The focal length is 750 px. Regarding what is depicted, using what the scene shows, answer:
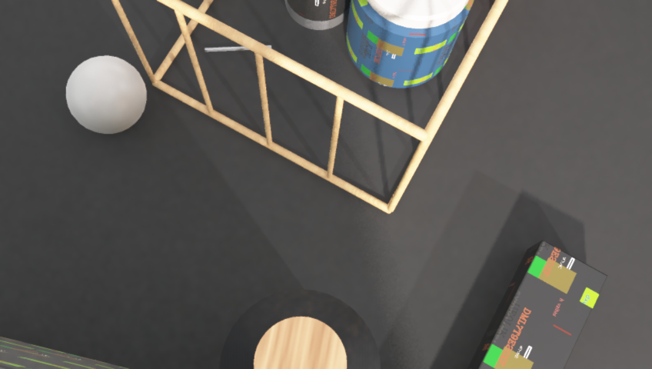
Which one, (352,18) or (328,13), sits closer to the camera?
(352,18)

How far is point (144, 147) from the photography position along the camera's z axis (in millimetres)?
573

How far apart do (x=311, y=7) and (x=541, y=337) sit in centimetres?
28.9

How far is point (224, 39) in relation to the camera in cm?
59.8

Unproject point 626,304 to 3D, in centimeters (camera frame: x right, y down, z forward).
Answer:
(22.1, 8.8, 55.4)

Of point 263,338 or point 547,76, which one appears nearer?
point 263,338

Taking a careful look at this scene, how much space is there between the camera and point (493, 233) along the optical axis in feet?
1.853

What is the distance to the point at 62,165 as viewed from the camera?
0.567 metres

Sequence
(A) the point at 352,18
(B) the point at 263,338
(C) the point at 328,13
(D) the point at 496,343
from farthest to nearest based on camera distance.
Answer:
(C) the point at 328,13
(A) the point at 352,18
(D) the point at 496,343
(B) the point at 263,338

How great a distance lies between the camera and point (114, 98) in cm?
52.8

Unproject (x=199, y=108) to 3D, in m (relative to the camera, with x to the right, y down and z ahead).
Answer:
(-0.097, -0.058, 0.576)

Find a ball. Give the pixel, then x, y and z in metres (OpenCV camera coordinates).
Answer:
[106, 94], at (-0.153, -0.062, 0.525)

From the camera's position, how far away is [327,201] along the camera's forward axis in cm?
56.7

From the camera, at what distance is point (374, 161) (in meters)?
0.576

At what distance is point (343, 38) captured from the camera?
602 millimetres

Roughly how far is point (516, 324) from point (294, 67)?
240mm

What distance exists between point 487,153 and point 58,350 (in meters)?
0.348

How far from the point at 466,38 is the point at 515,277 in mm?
195
